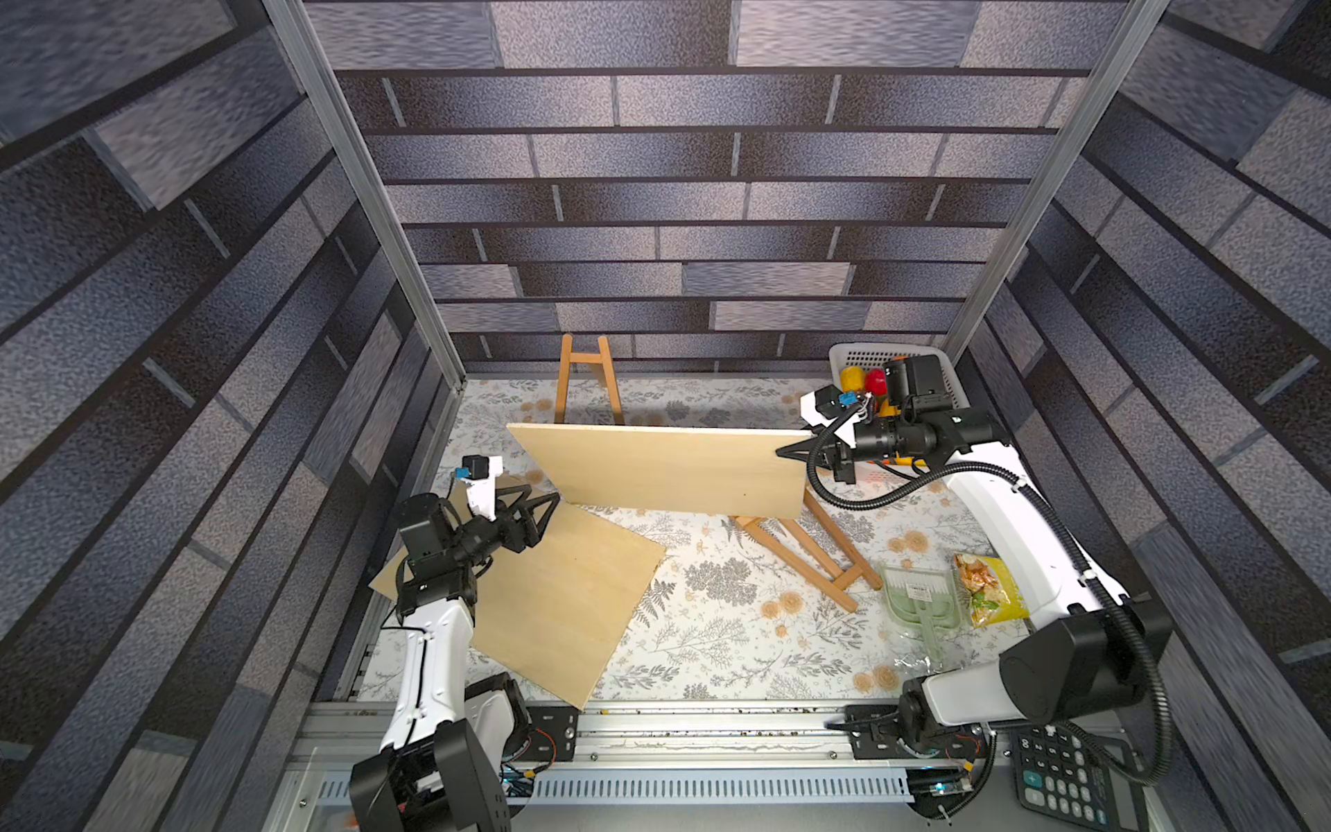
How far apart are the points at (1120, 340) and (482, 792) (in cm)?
99.8
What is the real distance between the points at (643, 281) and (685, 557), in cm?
57.6
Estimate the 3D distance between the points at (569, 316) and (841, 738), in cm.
95.4
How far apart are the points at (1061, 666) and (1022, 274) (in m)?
0.822
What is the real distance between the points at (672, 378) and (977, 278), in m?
0.698
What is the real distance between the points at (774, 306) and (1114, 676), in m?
0.857
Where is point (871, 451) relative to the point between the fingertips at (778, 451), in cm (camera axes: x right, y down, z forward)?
10.5, -0.5, -7.0
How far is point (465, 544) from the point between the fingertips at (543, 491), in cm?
15.2
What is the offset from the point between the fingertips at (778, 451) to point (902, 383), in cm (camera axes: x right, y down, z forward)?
13.9, -9.0, -8.4
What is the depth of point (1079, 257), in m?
0.840
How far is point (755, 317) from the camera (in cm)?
115.3
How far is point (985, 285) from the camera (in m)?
1.043
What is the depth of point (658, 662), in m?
0.825
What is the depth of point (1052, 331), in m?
0.896
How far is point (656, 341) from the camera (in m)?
1.206
